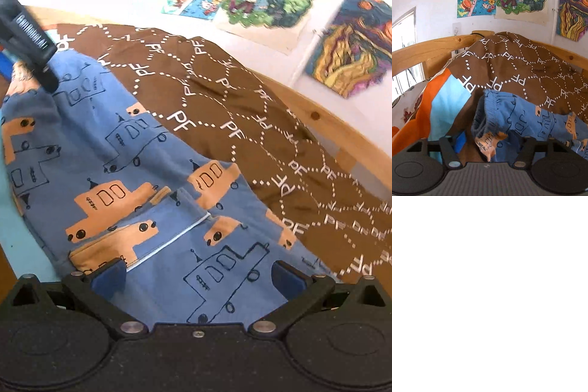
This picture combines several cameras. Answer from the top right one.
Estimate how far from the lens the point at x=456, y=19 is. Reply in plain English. The camera sees the point at x=456, y=19 at a depth of 0.532 m.
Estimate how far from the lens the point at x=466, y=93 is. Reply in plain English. The camera sees the point at x=466, y=93 at a depth of 0.189 m.
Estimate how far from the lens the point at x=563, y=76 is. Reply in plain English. The camera sees the point at x=563, y=76 at a depth of 0.340 m.
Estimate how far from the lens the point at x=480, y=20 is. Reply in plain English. The camera sees the point at x=480, y=20 at a depth of 0.495 m.
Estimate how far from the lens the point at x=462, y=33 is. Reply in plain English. The camera sees the point at x=462, y=33 at a depth of 0.574 m.
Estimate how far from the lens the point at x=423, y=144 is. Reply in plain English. The camera sees the point at x=423, y=144 at a depth of 0.072 m.
